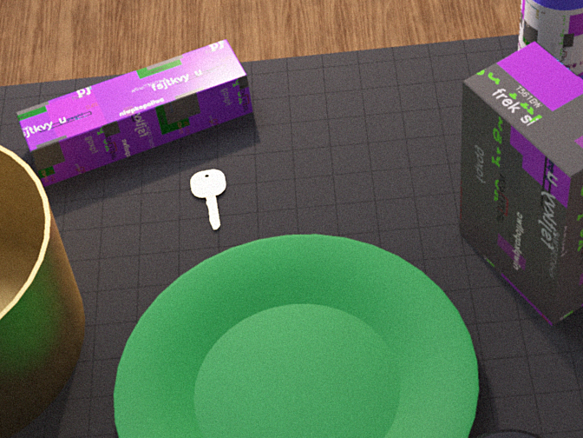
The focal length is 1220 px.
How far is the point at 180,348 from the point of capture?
2.814 feet

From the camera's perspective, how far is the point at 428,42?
203.5 centimetres

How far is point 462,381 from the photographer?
811 millimetres

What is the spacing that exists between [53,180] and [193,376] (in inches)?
8.87

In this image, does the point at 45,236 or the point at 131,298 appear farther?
the point at 131,298

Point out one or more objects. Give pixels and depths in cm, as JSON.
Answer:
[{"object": "key", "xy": [209, 191], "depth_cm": 95.5}, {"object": "box", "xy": [135, 112], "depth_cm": 96.1}]

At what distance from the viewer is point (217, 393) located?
0.838m

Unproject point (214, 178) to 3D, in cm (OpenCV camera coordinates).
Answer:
(-6.0, -3.2, 96.3)

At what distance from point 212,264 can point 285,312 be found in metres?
0.065

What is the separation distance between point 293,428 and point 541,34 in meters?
0.367

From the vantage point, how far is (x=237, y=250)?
0.896 metres

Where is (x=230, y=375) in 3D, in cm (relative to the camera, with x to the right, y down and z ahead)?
(-4.2, 10.8, 84.6)

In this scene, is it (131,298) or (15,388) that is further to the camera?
(131,298)

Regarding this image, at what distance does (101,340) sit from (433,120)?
0.318m

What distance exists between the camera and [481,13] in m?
2.067

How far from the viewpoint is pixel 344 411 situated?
2.690 feet

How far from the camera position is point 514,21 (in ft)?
6.718
